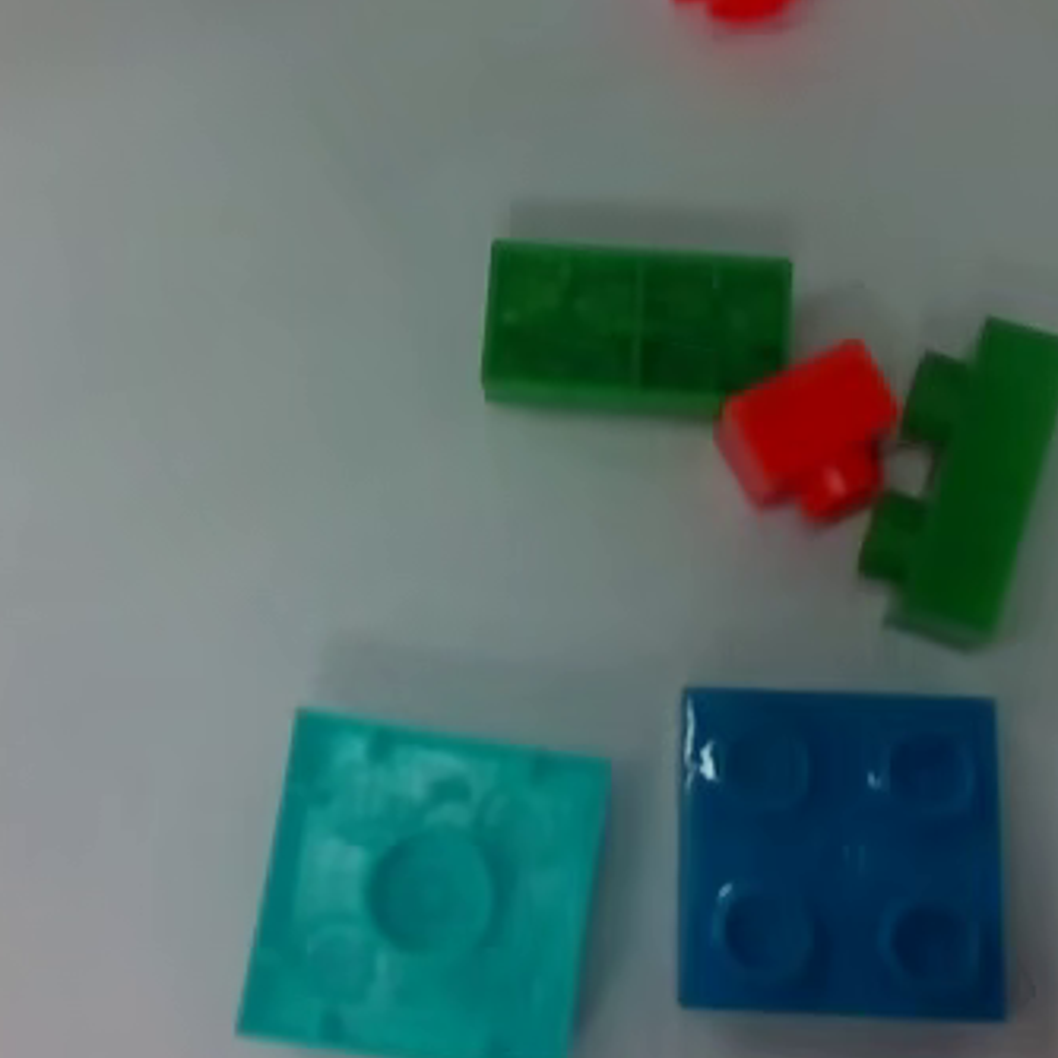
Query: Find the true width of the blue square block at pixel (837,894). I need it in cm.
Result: Just about 3.1 cm.
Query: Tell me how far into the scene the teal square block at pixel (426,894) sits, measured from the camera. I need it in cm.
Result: Somewhere near 18.5 cm.
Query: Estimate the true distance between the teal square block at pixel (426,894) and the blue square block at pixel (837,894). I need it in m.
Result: Close to 0.040 m.
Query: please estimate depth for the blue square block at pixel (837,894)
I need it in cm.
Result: Its depth is about 18.5 cm.
